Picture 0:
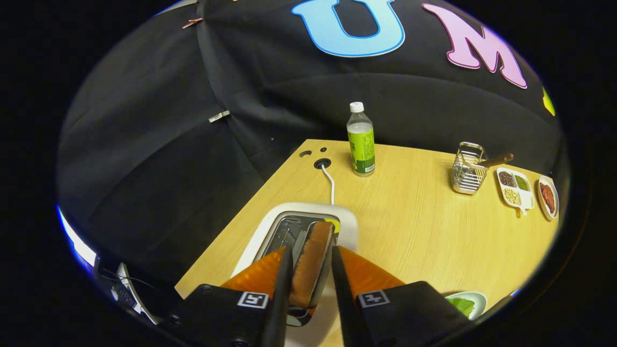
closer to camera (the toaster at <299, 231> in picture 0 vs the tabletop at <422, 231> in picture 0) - the toaster
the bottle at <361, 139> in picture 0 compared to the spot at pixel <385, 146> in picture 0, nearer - the bottle at <361, 139> in picture 0
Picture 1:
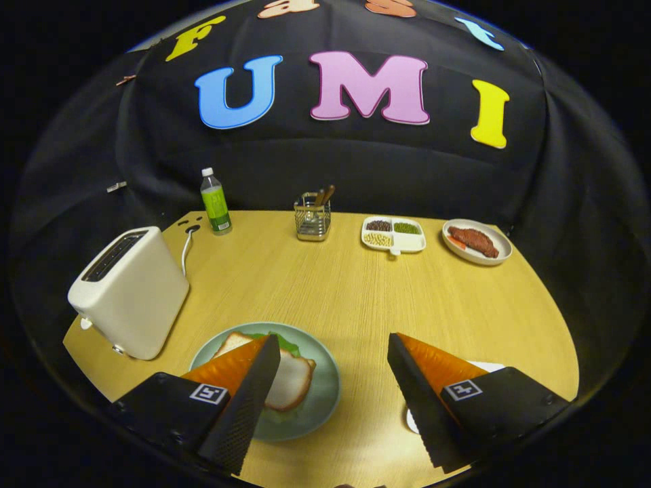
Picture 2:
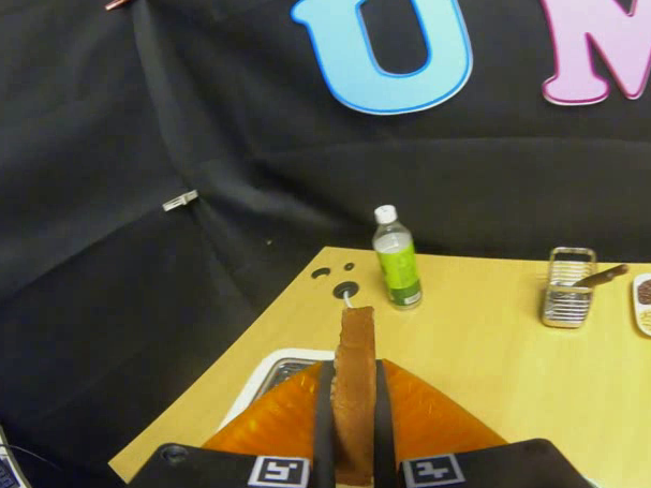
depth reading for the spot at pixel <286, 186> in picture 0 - 51 centimetres
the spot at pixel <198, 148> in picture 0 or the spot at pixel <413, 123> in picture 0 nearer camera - the spot at pixel <413, 123> in picture 0
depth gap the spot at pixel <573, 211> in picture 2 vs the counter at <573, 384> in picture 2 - 19 centimetres
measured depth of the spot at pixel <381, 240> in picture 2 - 55 centimetres
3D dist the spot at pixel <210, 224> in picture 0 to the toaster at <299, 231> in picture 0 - 66 centimetres
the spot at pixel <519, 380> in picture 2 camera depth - 39 centimetres
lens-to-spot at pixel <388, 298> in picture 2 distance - 64 centimetres
